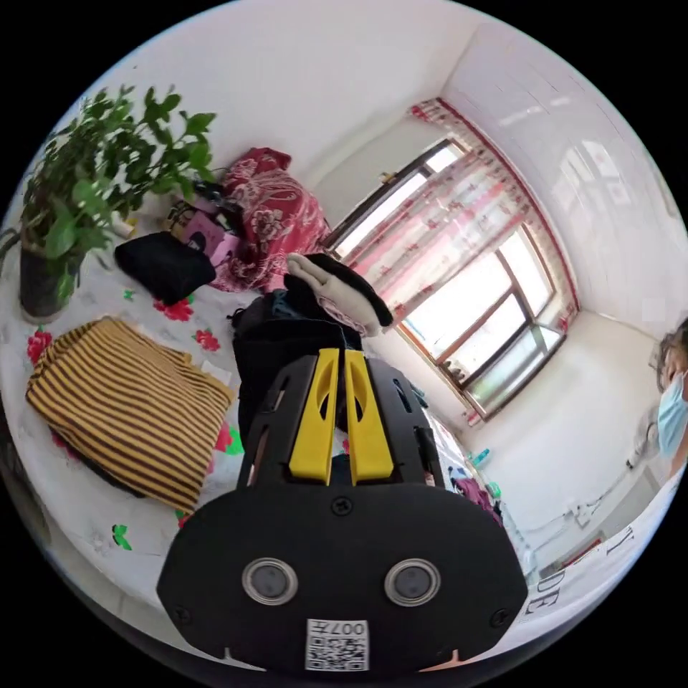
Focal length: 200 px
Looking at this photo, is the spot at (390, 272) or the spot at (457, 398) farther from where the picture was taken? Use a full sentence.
Checking the spot at (390, 272) against the spot at (457, 398), the farther from the camera turns out to be the spot at (457, 398).
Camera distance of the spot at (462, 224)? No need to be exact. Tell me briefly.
The spot at (462, 224) sits 1.5 m from the camera.
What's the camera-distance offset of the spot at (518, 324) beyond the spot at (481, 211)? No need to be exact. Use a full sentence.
The depth gap between the spot at (481, 211) and the farther spot at (518, 324) is 0.6 m.
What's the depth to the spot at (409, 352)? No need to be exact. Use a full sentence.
The distance from the camera to the spot at (409, 352) is 2.1 m.
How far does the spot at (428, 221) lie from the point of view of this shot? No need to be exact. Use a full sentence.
In camera coordinates, the spot at (428, 221) has a depth of 1.5 m.
